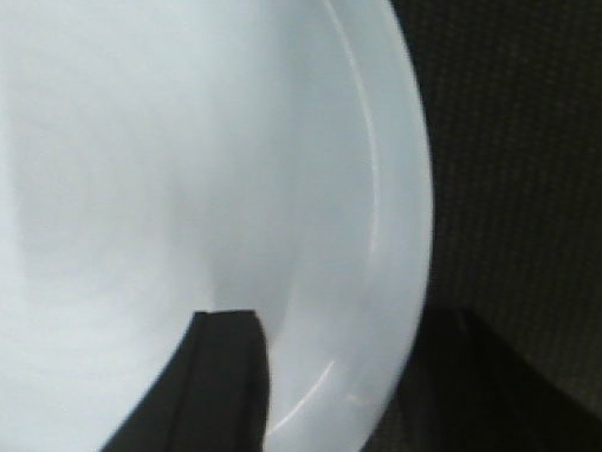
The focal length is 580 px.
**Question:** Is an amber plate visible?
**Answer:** no

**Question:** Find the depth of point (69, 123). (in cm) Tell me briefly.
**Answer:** Maybe 11.8 cm.

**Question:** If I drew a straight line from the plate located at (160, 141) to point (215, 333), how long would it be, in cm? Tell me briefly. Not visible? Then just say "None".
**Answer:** Around 4.0 cm.

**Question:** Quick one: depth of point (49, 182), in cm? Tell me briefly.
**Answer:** I'd estimate 12.2 cm.

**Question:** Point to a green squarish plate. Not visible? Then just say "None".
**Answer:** None

